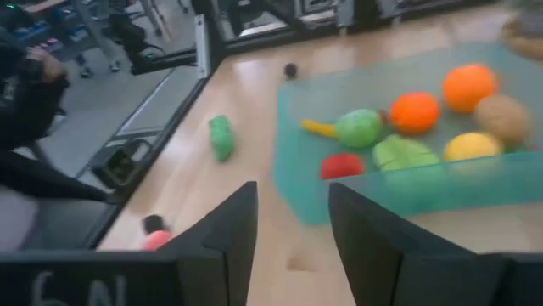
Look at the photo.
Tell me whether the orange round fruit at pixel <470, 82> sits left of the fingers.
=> No.
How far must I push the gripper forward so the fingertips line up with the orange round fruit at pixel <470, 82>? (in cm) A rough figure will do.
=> 21
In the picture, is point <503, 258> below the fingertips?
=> Yes.
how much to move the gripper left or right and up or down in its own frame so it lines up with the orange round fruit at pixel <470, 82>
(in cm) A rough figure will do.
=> right 21, up 2
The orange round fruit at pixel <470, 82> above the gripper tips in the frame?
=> Yes.
